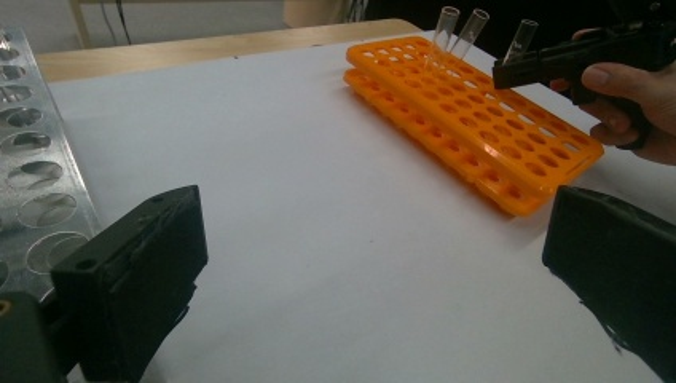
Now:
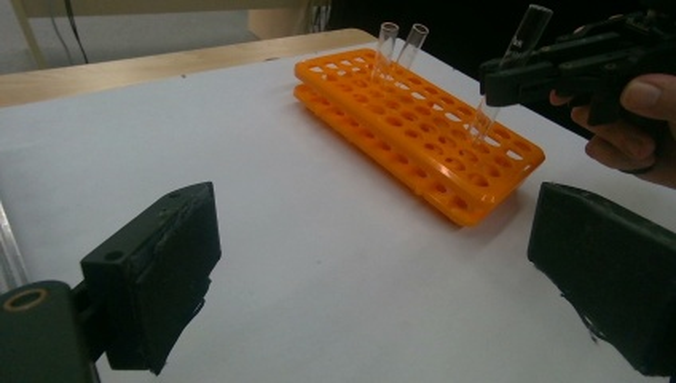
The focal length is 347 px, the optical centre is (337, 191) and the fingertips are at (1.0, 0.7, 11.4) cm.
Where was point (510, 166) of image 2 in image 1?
[568, 158]
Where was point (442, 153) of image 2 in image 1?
[497, 142]
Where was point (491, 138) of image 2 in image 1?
[547, 129]
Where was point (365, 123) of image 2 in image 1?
[419, 108]
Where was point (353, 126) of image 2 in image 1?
[403, 112]
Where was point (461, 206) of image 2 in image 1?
[514, 196]
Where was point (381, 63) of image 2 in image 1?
[435, 51]
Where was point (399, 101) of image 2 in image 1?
[451, 88]
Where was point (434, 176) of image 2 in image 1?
[488, 164]
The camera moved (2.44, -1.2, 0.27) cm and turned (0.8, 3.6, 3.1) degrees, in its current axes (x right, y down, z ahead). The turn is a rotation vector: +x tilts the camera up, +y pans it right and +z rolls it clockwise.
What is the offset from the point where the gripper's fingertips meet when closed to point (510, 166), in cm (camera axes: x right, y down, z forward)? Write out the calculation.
Match in image 1: (568, 158)
Lens distortion: small
Without the rotation = (568, 158) rotated by (-0.8, -3.6, -3.1) degrees = (536, 153)
Disparity in x = 536 − 510 = 26 px
Pixels from centre = 536 − 337 = 199 px
Depth = (focal length × move right − pixels from centre × move ahead) / disparity = (347 × 2.44 − 199 × 0.27) / 26 = (846.68 − 53.73) / 26 = 792.95 / 26 = 30.5 cm
Right of the camera = (x − centre x) × depth / focal length = (510 − 337) × 30.5 / 347 = 15.2 cm
Down from the camera = (y − centre y) × depth / focal length = (166 − 191) × 30.5 / 347 = -2.2 cm
Offset = (right, down, depth) − fingertips = (15.2, -2.2, 30.5) − (1.0, 0.7, 11.4) = (14.2, -2.9, 19.1) cm
If I closed now, would that point be between the fingertips? no
